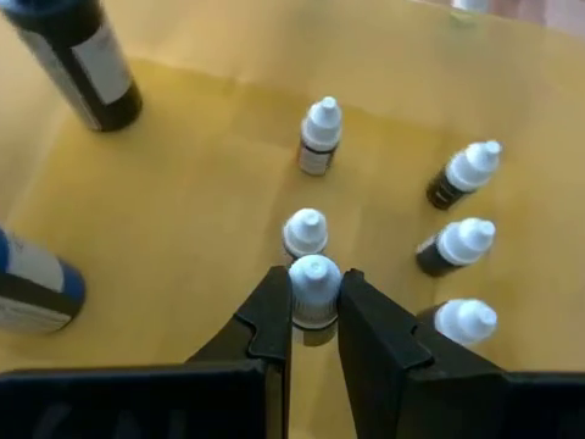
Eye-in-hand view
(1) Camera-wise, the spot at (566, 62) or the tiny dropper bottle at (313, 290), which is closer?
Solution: The tiny dropper bottle at (313, 290)
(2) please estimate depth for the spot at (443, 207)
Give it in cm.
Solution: ~20.5 centimeters
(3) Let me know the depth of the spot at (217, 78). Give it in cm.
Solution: ~23.8 centimeters
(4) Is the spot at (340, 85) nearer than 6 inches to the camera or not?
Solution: No
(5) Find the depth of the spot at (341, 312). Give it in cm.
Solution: ~9.3 centimeters
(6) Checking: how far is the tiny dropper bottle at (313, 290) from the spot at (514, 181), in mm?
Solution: ~179 millimeters
